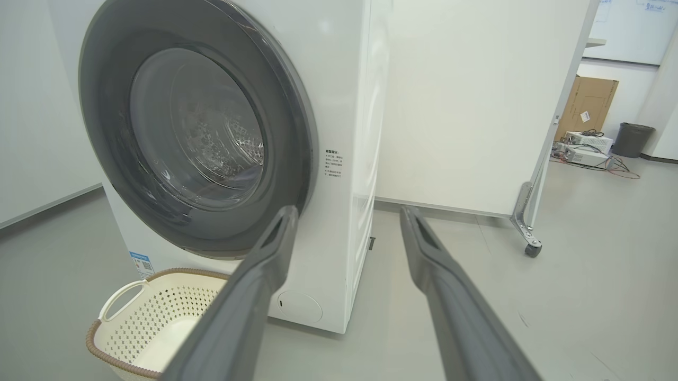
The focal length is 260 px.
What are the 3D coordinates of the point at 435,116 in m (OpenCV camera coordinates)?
(0.318, -0.306, 0.870)

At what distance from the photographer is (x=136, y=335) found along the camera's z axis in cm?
50.2

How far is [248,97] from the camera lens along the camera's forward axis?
1.221 feet

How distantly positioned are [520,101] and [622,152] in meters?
2.168

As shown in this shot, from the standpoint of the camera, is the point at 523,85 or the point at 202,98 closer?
the point at 202,98

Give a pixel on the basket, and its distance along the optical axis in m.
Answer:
(159, 274), 0.540 m

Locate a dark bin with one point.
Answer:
[633,138]

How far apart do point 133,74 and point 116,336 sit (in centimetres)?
46.8

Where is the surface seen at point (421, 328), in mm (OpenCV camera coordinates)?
(192, 284, 604)

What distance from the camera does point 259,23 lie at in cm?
33.3

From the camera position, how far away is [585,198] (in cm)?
128.9

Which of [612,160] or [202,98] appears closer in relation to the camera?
[202,98]

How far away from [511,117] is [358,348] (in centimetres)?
82.6

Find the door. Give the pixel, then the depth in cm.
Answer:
[106,132], 45.6 cm

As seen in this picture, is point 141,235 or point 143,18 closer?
point 143,18

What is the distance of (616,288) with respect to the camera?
716mm

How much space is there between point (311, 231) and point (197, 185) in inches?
10.10

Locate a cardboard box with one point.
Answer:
[585,103]

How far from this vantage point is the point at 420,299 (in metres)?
0.679

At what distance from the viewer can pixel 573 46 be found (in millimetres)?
717

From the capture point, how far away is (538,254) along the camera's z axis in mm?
857
